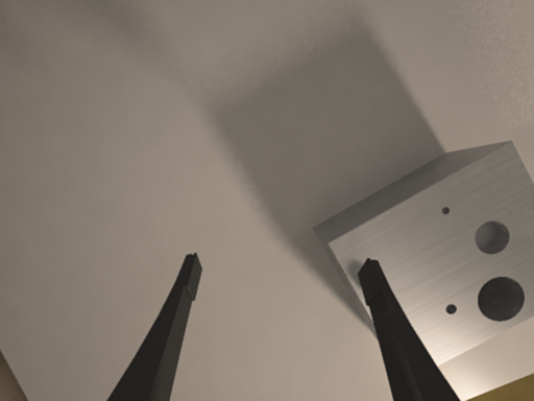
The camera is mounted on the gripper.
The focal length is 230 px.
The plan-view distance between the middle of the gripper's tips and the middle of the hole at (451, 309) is 0.12 m.
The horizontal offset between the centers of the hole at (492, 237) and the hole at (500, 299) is 0.04 m.
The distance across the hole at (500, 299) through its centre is 0.03 m.
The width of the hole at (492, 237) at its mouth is 0.02 m.
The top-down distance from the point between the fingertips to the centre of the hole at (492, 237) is 0.14 m.
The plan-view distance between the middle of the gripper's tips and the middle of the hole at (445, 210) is 0.11 m.
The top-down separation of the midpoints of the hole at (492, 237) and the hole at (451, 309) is 0.06 m.
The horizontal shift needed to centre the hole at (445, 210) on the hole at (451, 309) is 0.07 m.
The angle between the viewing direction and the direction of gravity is 4°.
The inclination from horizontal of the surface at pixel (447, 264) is 0°.
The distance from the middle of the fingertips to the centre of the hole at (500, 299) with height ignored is 0.15 m.
